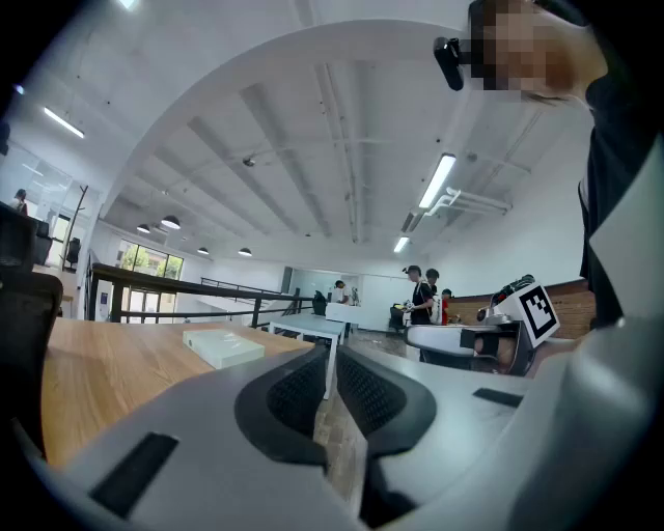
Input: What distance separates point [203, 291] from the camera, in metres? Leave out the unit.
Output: 1.08
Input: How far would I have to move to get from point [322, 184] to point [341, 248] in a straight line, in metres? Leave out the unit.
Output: 3.36
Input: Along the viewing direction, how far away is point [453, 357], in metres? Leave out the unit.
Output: 0.14
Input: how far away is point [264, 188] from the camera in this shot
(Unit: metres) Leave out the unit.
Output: 4.09
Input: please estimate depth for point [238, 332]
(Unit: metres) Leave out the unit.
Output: 0.98
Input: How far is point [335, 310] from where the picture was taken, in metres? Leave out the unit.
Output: 2.35
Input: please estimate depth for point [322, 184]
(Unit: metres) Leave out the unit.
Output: 3.63
